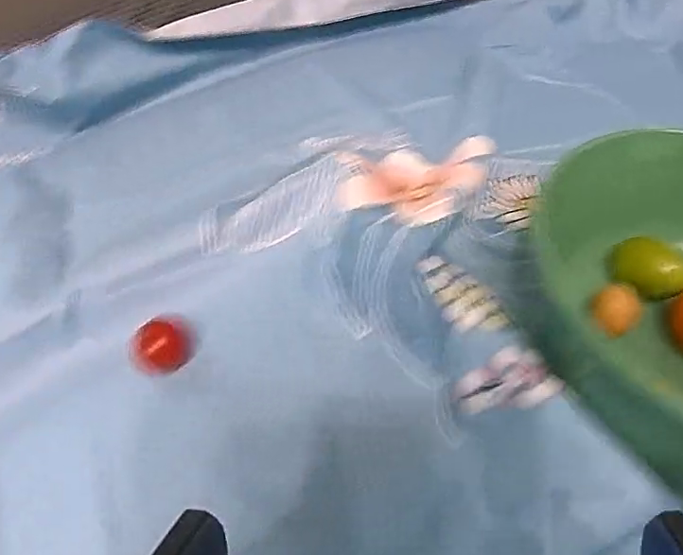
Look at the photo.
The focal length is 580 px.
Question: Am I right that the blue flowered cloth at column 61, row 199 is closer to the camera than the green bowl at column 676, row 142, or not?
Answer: no

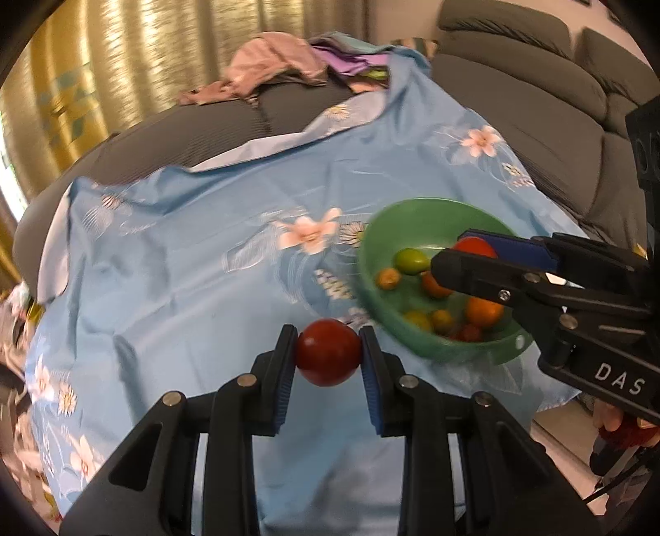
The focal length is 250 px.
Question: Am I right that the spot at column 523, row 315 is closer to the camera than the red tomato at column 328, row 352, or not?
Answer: yes

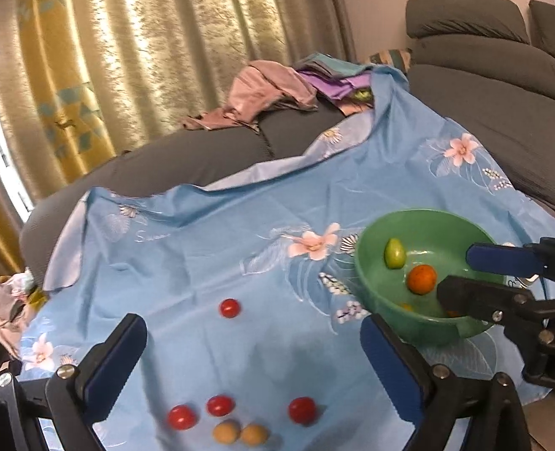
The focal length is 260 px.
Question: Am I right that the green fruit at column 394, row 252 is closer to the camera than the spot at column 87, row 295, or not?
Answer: yes

